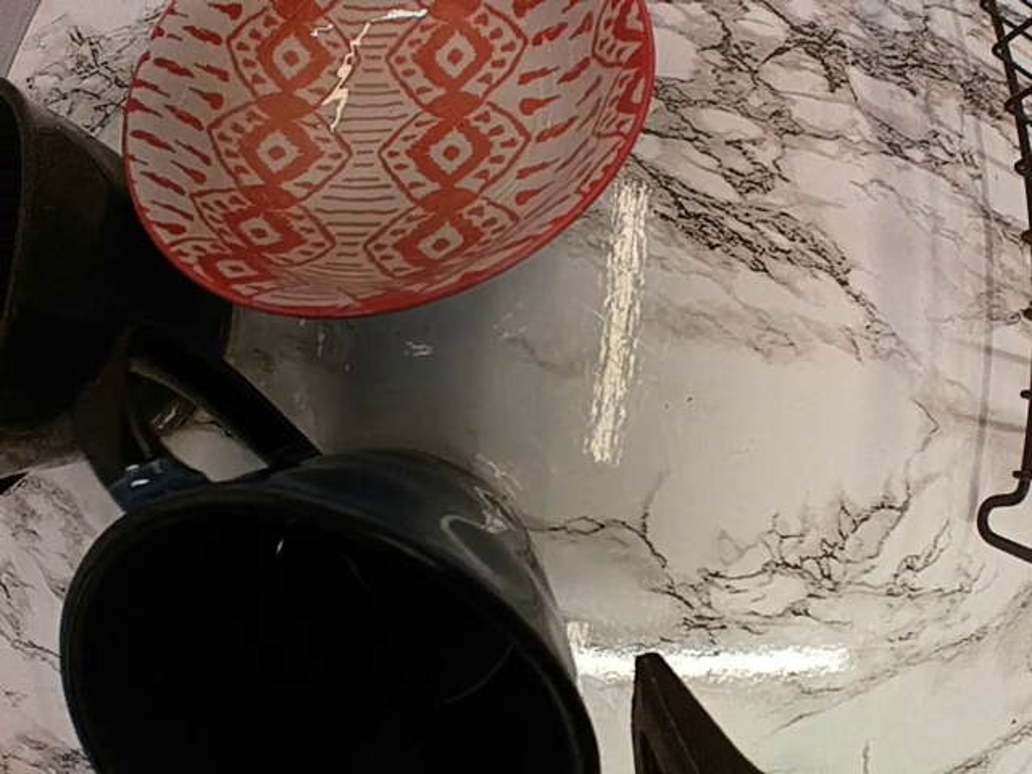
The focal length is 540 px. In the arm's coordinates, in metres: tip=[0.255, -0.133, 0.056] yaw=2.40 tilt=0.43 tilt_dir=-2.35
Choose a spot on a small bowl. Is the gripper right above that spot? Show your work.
Small bowl: at (339, 160)
Spot straight below the gripper: (528, 586)
Error right in the picture ≈ -0.051 m
Error up in the picture ≈ 0.120 m
Picture right, in the arm's axes = (cos(yaw), sin(yaw)) = (cos(2.40), sin(2.40)) = (-0.737, 0.675)
Picture up, in the arm's axes = (-sin(yaw), cos(yaw)) = (-0.675, -0.737)
Move = error right · picture right + error up · picture up = -0.051 · (-0.737, 0.675) + 0.120 · (-0.675, -0.737) = (-0.043, -0.123) m
Goal = tip + move = (0.255, -0.133) + (-0.043, -0.123) = (0.212, -0.256) m
Length of the move = √((-0.043)² + (-0.123)²) = 0.130 m
Lined up (within 0.02 m)? 0.130 ≥ 0.02, so no
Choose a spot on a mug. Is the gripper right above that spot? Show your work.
Mug: at (84, 274)
Spot straight below the gripper: (528, 586)
Error right in the picture ≈ -0.082 m
Error up in the picture ≈ 0.078 m
Picture right, in the arm's axes = (cos(yaw), sin(yaw)) = (cos(2.40), sin(2.40)) = (-0.737, 0.675)
Picture up, in the arm's axes = (-sin(yaw), cos(yaw)) = (-0.675, -0.737)
Move = error right · picture right + error up · picture up = -0.082 · (-0.737, 0.675) + 0.078 · (-0.675, -0.737) = (0.008, -0.113) m
Goal = tip + move = (0.255, -0.133) + (0.008, -0.113) = (0.263, -0.246) m
Length of the move = √(0.008² + (-0.113)²) = 0.113 m
Lined up (within 0.02 m)? 0.113 ≥ 0.02, so no
